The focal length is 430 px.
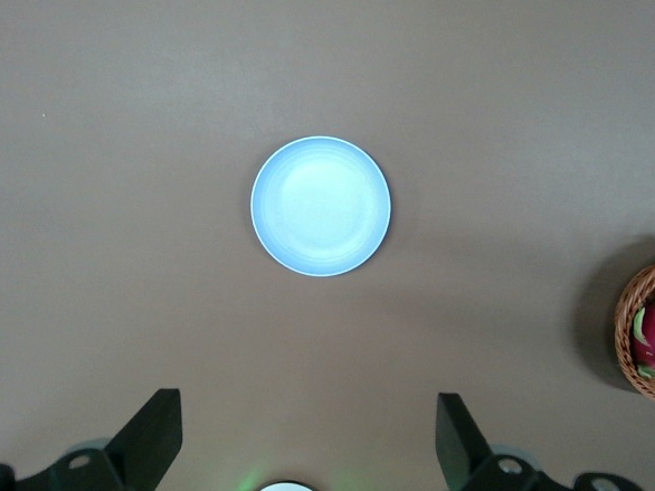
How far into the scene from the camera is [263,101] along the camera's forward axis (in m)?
0.626

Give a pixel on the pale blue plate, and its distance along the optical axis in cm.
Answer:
(321,206), 63.9 cm

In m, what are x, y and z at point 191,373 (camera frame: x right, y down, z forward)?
(-0.223, 0.210, 0.710)

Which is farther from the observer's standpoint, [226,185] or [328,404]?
[328,404]

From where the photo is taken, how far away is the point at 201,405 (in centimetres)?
71.9

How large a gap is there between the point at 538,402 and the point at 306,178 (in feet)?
1.658

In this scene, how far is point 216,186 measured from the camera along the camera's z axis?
0.653 meters

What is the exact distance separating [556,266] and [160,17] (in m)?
0.677

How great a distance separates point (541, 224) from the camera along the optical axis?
0.627 meters

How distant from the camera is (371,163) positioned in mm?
612

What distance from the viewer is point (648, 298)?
59.2 cm

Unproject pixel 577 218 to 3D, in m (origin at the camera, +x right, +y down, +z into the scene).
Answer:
(0.365, -0.039, 0.622)

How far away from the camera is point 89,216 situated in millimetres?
676

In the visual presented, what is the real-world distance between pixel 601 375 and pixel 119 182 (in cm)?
80.3

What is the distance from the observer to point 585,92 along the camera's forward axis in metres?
0.592

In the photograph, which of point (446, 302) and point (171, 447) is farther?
point (446, 302)

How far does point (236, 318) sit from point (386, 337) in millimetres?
238
